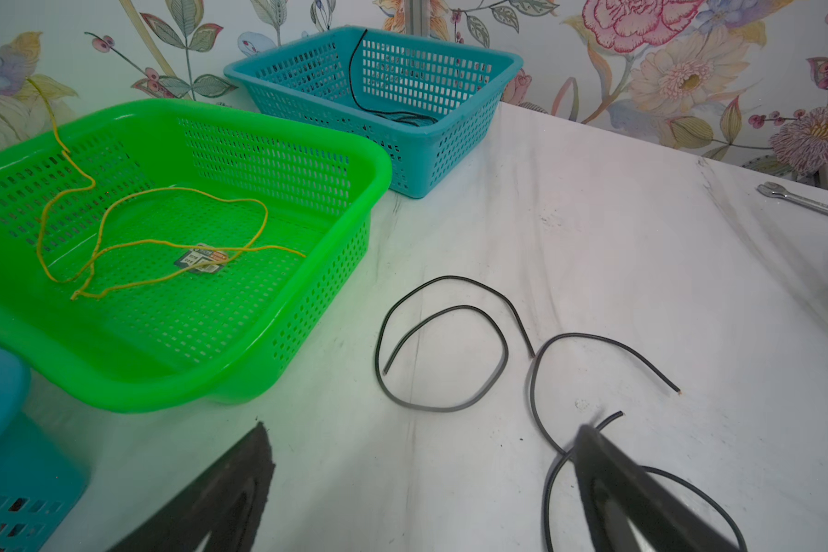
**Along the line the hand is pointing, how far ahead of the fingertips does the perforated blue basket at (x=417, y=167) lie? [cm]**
29.5 cm

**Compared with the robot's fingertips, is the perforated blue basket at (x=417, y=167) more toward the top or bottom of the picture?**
top

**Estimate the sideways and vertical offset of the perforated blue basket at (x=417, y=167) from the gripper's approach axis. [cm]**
left 0.6 cm, up 2.6 cm

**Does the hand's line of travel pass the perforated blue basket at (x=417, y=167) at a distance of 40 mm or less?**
yes

